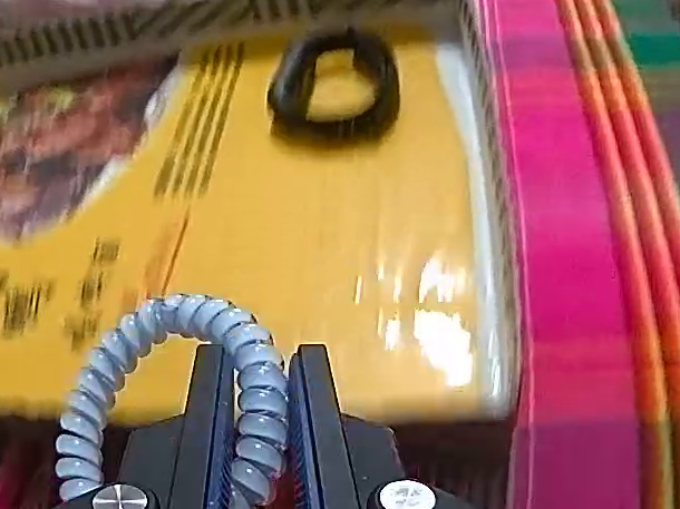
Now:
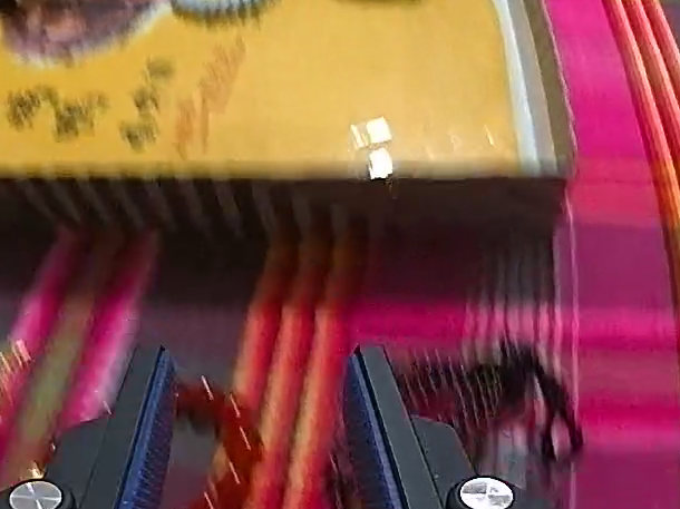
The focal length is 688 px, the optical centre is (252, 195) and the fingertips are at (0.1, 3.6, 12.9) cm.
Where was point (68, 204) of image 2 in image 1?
[13, 411]
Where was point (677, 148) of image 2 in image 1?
[662, 310]
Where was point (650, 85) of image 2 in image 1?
[635, 226]
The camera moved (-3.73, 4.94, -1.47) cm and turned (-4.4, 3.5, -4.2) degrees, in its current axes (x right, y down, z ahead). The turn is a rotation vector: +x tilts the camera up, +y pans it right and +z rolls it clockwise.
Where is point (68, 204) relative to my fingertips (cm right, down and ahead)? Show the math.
In image 1: (13, 411)
Lens distortion: too large to triangulate
Depth: about 22.0 cm
Right of the camera = (x - centre x) * depth / focal length = (68 - 252) * 22.0 / 688 = -5.9 cm
Down from the camera = (y - centre y) * depth / focal length = (204 - 195) * 22.0 / 688 = 0.3 cm
Offset = (right, down, depth) - fingertips = (-5.9, 0.3, 22.0) - (0.1, 3.6, 12.9) = (-6.0, -3.3, 9.1) cm
Between the fingers? no
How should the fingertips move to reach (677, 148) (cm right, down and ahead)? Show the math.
In image 1: (662, 310)
Lens distortion: too large to triangulate
Depth: about 21.7 cm
Right of the camera: about 15.6 cm
Down from the camera: about -1.7 cm
Offset = (right, down, depth) - fingertips = (15.6, -1.7, 21.7) - (0.1, 3.6, 12.9) = (15.5, -5.3, 8.8) cm
Between the fingers? no
